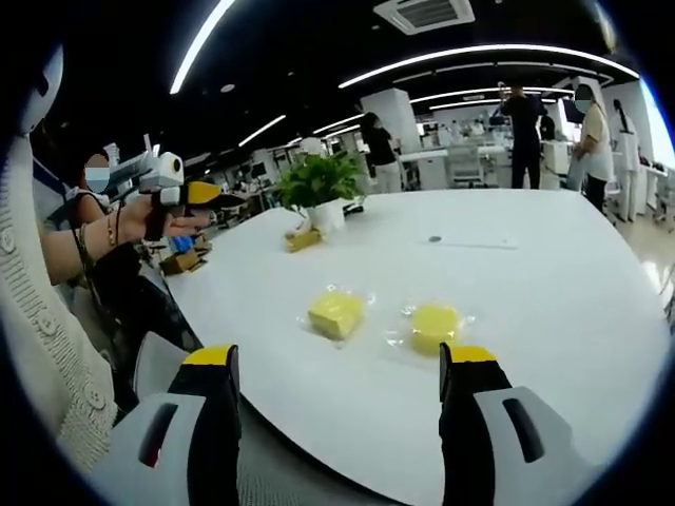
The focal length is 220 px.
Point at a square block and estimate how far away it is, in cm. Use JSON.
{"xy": [335, 313], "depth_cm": 39.0}
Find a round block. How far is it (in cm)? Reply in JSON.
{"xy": [435, 322], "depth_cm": 30.2}
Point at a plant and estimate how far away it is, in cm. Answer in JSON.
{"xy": [319, 181], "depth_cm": 73.5}
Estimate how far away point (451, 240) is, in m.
0.581
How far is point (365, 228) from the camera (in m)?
0.866
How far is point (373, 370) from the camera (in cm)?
29.9
